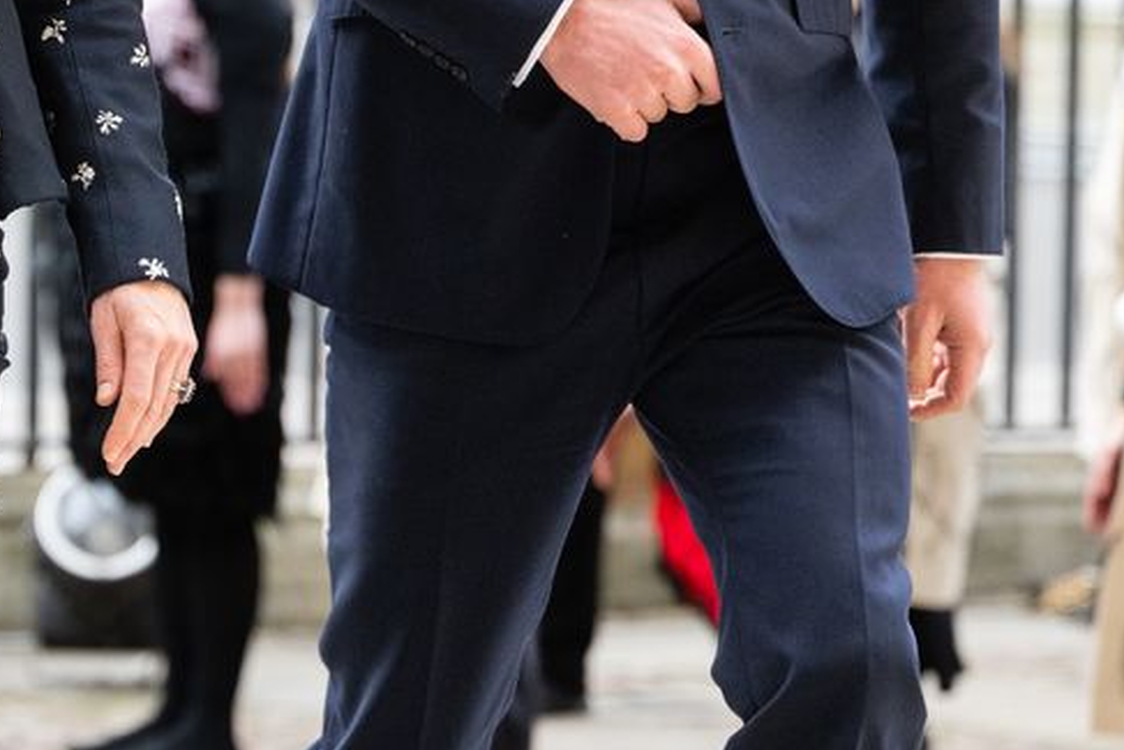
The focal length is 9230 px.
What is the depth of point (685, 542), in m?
16.187
